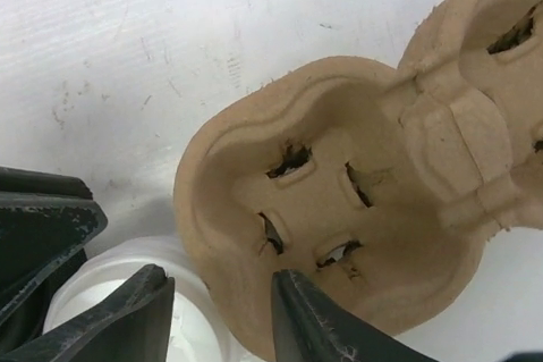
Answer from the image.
If x increases rightward in the image, is the image x of the brown pulp cup carrier seen at x=357, y=175 minus the image x of the white lid seen at x=203, y=353 negative or positive? Positive.
After turning the image a quarter turn counterclockwise, would the brown pulp cup carrier seen at x=357, y=175 sit above or below the white lid seen at x=203, y=353? Above.
